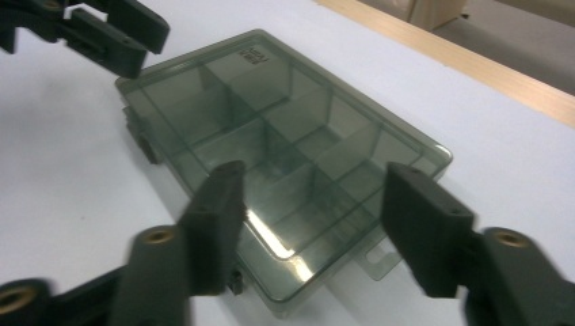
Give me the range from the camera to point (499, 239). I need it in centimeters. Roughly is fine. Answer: 7 cm
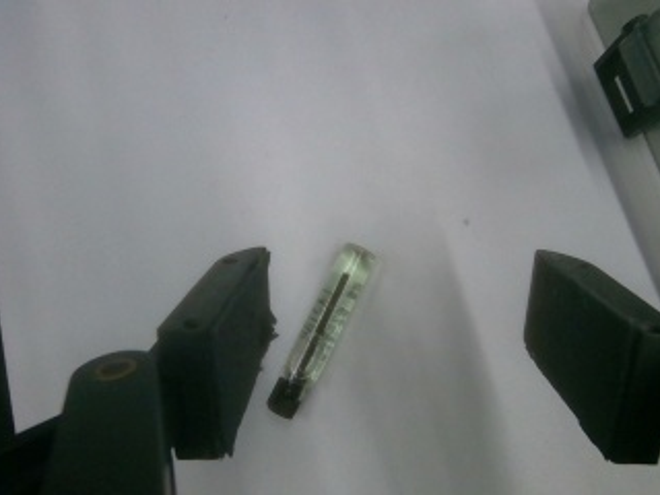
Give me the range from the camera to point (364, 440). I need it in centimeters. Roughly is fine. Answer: 13 cm
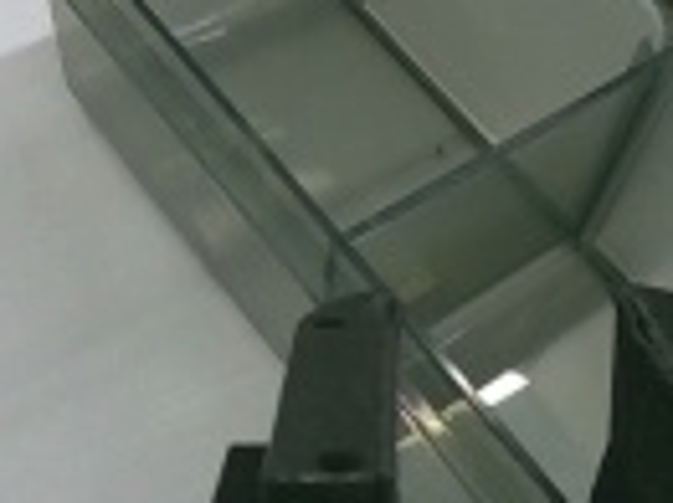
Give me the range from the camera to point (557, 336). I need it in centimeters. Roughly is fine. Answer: 15 cm
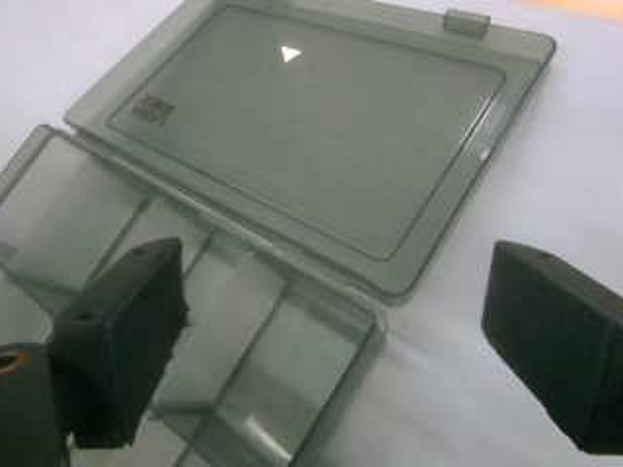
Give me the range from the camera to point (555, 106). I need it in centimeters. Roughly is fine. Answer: 18 cm
